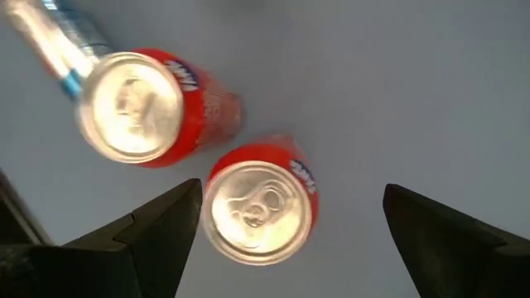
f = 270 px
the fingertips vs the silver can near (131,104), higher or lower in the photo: lower
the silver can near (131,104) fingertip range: 7.9 cm
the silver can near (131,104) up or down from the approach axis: up
